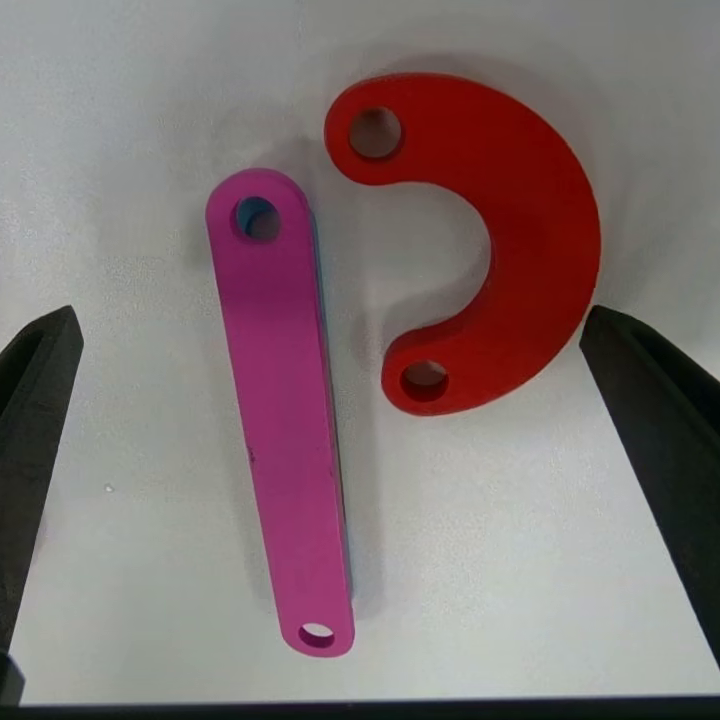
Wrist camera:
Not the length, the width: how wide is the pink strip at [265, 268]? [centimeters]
roughly 2.1 centimeters

